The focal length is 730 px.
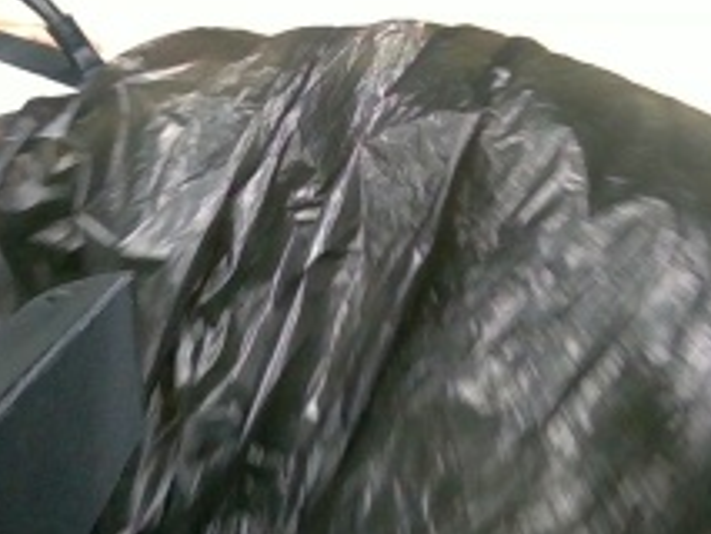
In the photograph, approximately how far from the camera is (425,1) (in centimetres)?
40.6

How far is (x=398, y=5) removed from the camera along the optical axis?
1.325 ft

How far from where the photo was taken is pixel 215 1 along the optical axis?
0.40 metres

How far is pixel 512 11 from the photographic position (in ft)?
1.33

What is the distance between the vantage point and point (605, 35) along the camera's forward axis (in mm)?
401

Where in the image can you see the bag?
[462,338]

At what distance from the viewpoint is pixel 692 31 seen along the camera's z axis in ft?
1.33
